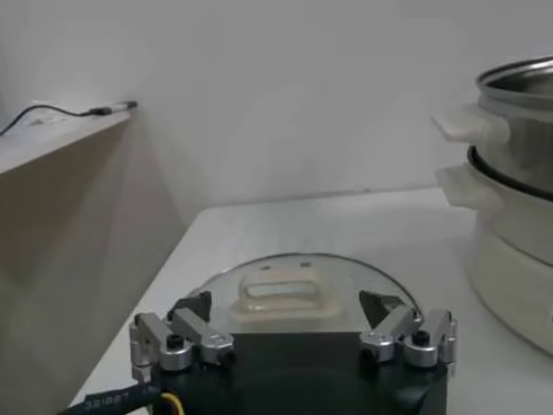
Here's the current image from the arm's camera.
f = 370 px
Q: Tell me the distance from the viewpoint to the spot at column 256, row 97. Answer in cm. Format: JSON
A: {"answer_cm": 64.3}
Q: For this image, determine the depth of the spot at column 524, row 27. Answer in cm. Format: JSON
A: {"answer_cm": 56.0}
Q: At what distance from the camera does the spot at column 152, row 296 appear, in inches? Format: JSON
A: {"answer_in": 19.0}
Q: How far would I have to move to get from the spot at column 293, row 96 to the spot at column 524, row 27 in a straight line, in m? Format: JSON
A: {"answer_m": 0.359}
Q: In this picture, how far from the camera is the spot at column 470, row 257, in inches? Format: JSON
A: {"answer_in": 15.9}
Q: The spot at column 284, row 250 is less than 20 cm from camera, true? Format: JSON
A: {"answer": false}
